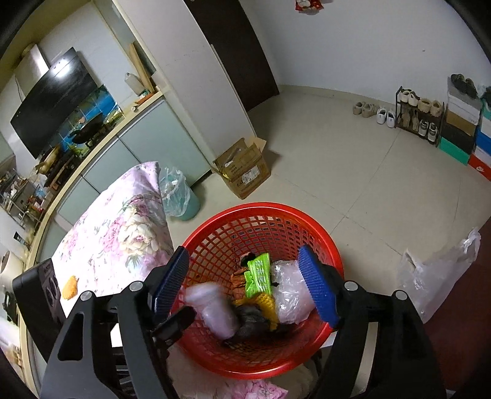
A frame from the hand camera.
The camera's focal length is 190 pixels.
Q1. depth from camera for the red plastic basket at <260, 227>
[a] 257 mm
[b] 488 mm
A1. [a] 257 mm

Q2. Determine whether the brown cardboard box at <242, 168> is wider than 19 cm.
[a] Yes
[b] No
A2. [a] Yes

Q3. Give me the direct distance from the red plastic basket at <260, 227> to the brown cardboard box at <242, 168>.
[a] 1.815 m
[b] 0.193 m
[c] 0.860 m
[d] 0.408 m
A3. [c] 0.860 m

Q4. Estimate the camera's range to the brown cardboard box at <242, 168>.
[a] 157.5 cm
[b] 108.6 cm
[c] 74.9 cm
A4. [b] 108.6 cm

